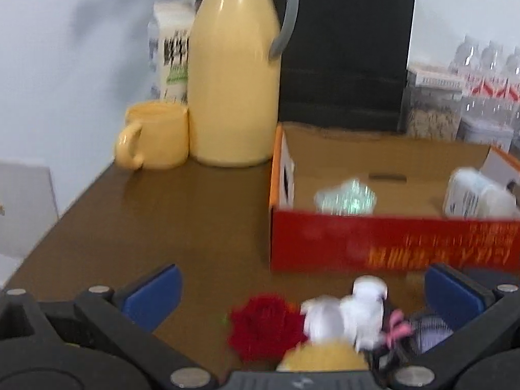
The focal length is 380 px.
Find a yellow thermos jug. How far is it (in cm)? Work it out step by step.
Location: (237, 76)
Edge pixels: (188, 51), (280, 66)
Size in pixels = sqrt((280 - 188)^2 + (66 - 51)^2) = 93 px
True size: about 13.4 cm
Distance from the camera = focal length * true size / size in pixels = 380 * 13.4 / 93 = 54.8 cm
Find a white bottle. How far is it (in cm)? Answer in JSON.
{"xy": [480, 194], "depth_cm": 39.8}
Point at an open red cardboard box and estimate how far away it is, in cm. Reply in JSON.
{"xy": [408, 239], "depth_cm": 33.0}
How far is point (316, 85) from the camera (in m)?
0.663
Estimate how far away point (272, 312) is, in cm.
25.8
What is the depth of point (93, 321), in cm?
7.5
